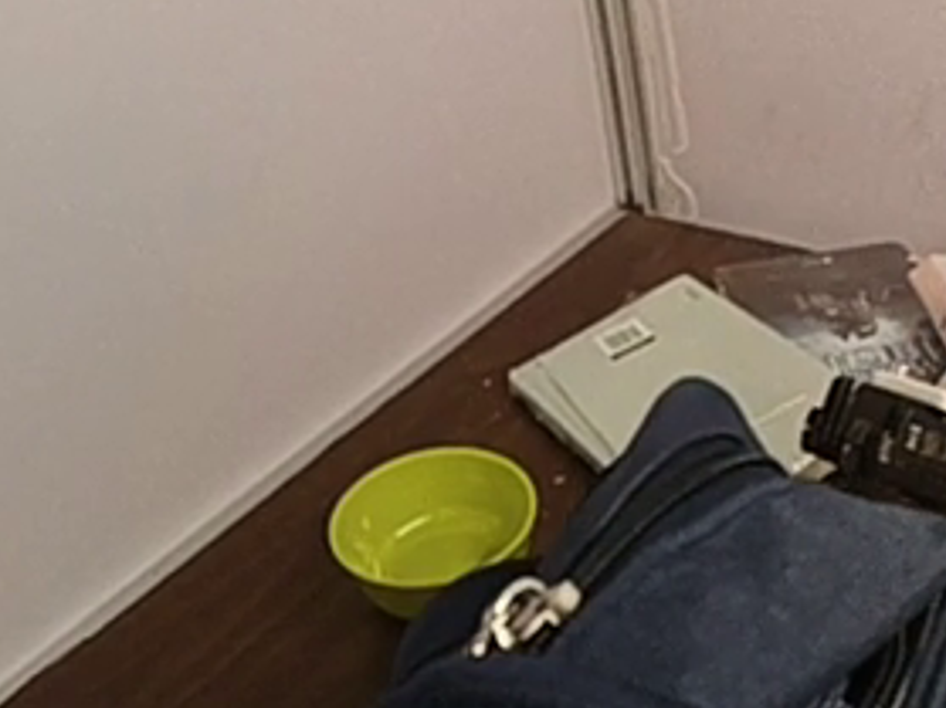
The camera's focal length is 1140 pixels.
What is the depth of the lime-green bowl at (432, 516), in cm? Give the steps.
Actual size ≈ 11.2 cm
Edge pixels: (346, 569), (519, 468)
Apparent size = sqrt((519 - 346)^2 + (569 - 468)^2) = 200 px
Depth = focal length * actual size / apparent size = 1140 * 11.2 / 200 = 63.8 cm
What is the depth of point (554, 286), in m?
0.876
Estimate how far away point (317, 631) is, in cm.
64.1
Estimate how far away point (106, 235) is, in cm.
64.6
